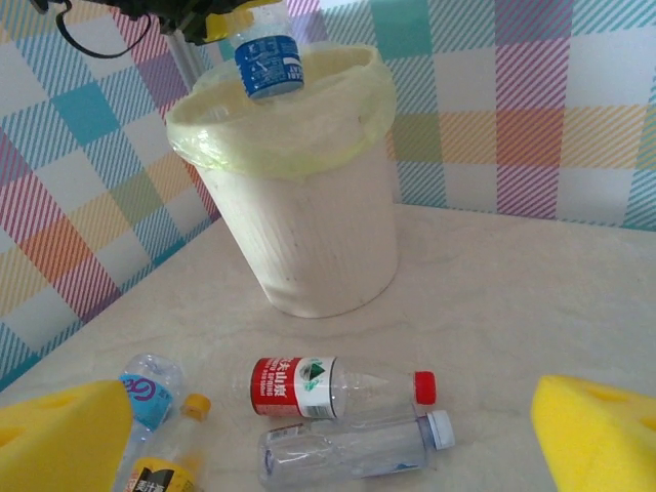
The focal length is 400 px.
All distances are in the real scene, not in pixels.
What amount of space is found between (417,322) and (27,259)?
0.639 metres

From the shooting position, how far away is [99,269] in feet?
2.523

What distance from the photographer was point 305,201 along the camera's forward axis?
0.439m

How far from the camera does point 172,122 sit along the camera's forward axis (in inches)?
17.47

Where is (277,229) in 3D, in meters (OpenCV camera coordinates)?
(-0.053, -0.021, 0.470)

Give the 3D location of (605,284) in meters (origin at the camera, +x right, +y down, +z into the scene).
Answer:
(0.346, 0.046, 0.490)

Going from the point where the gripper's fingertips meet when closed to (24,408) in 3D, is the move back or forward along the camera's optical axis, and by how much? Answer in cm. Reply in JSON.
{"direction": "back", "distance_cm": 1.7}

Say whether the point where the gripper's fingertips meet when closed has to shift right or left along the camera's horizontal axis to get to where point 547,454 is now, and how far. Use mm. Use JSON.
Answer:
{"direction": "right", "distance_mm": 49}

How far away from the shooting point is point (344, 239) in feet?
1.600

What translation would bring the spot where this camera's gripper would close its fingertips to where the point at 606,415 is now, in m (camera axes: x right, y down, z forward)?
(0.048, -0.005, -0.022)

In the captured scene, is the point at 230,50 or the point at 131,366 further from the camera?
the point at 230,50

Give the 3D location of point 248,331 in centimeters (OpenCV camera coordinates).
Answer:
(-10.9, 12.2, 58.6)

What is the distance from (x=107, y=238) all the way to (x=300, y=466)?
606mm

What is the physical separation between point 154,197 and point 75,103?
0.726 feet

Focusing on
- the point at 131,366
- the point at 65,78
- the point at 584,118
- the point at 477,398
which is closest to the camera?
the point at 477,398

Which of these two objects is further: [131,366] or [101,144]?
[101,144]

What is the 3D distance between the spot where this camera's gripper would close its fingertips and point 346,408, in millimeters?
351

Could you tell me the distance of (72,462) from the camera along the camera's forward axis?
0.074 metres

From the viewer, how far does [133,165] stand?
0.793 meters

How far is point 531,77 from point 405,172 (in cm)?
25.5

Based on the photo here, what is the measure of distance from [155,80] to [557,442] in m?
0.894

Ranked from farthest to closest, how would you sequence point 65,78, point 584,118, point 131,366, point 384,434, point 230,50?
point 230,50 > point 65,78 > point 584,118 > point 131,366 > point 384,434

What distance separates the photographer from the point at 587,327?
1.474 feet

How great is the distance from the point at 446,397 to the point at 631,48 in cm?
45.1

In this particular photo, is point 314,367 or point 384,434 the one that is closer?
point 384,434

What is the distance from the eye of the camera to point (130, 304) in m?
0.719

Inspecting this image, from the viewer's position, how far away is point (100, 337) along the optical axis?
0.666 metres
